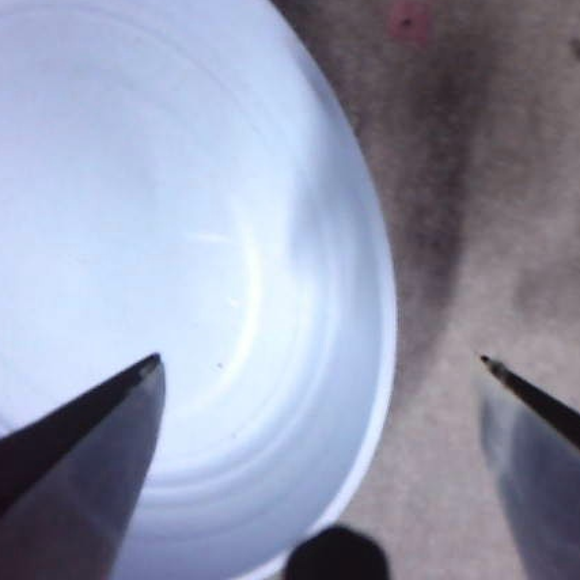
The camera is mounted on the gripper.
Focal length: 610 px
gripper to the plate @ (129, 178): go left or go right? Left
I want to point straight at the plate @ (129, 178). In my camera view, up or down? Up
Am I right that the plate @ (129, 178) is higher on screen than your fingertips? Yes
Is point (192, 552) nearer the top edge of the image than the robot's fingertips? No
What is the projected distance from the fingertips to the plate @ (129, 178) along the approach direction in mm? Around 56 millimetres
